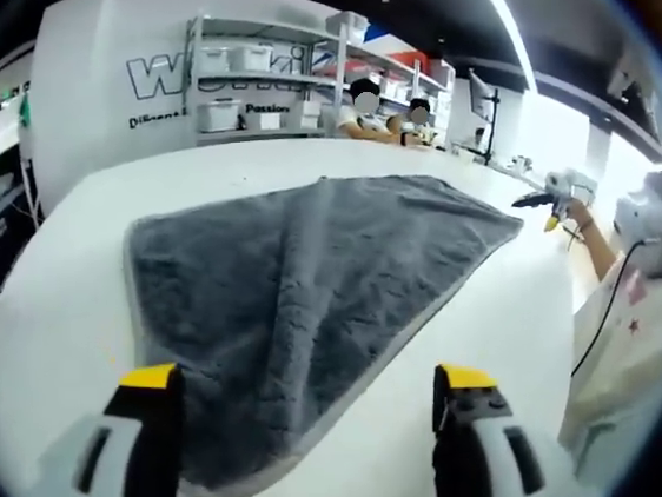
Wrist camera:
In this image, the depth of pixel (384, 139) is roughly 1.474 meters.
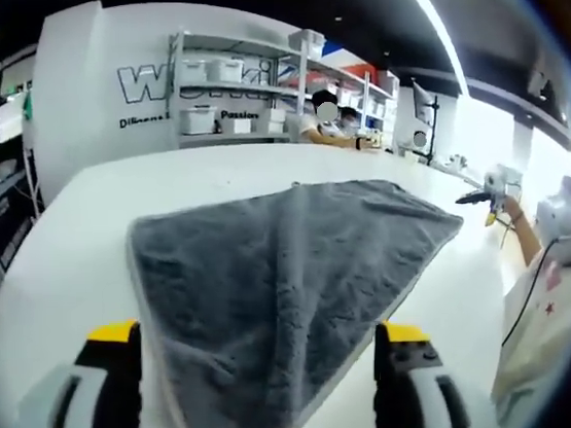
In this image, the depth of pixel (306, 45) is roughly 2.254 meters.
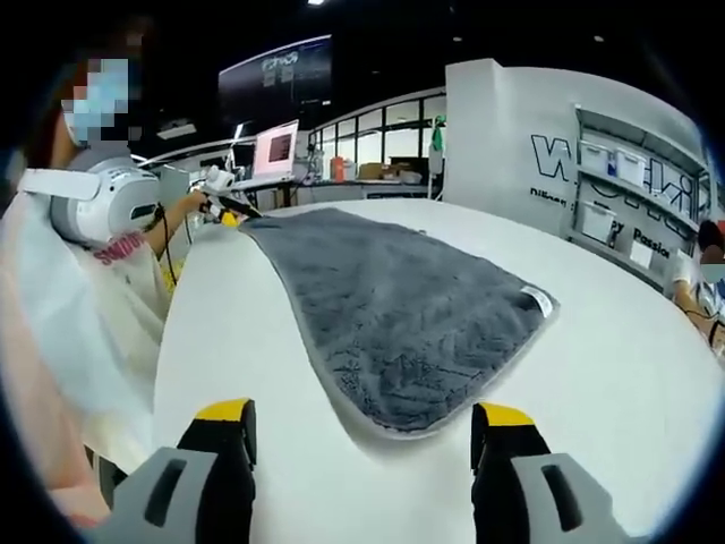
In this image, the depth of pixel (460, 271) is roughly 0.326 meters.
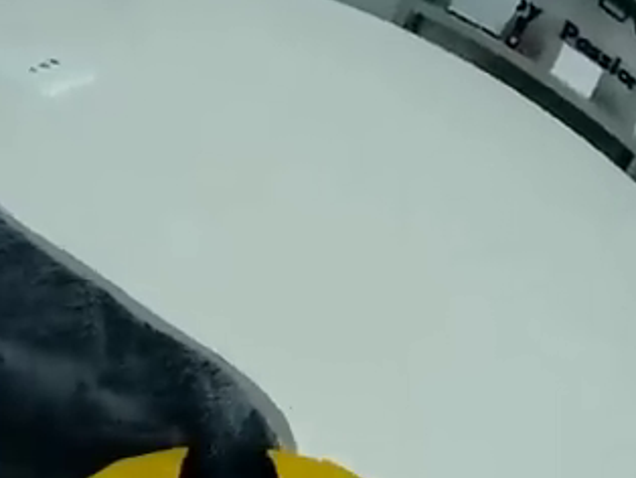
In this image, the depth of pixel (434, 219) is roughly 0.263 meters.
